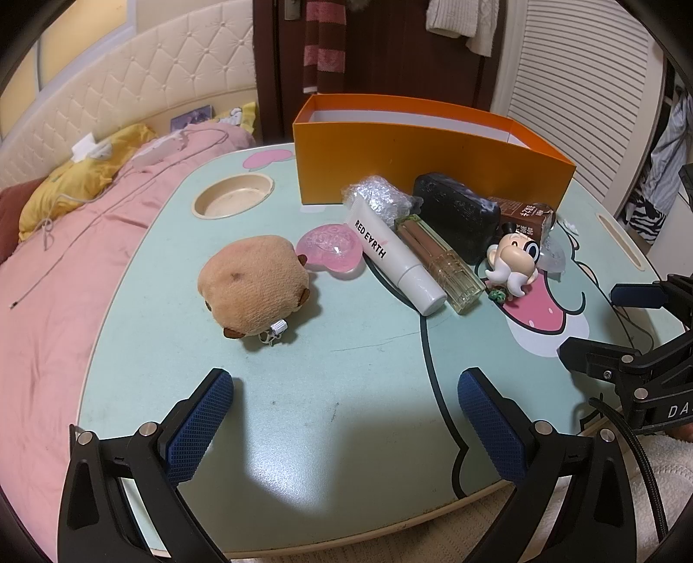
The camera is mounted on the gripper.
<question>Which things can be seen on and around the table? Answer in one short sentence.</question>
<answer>There is a tan plush, a pink translucent item, a white tube, a clear rectangular bottle, a black wrapped item, a small figurine and an orange box on the table, with a pink-covered bed beside it.</answer>
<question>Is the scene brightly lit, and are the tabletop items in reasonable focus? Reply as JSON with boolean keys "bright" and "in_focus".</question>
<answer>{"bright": true, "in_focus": true}</answer>
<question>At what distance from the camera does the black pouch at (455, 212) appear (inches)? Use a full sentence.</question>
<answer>In camera coordinates, the black pouch at (455, 212) has a depth of 5.7 inches.</answer>
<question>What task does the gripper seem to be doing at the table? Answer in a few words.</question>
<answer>Approaching small items to pick up</answer>
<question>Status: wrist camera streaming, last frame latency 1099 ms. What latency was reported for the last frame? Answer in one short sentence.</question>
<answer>The last frame's latency was 1099 ms.</answer>
